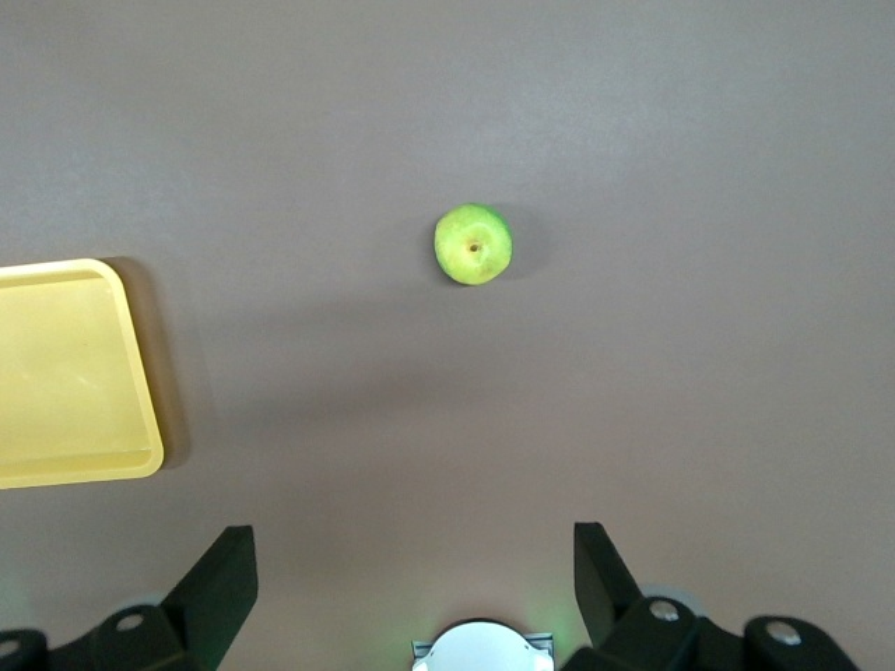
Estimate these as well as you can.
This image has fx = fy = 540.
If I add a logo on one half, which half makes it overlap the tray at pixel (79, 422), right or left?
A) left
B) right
A
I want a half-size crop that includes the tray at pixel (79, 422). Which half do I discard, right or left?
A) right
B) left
A
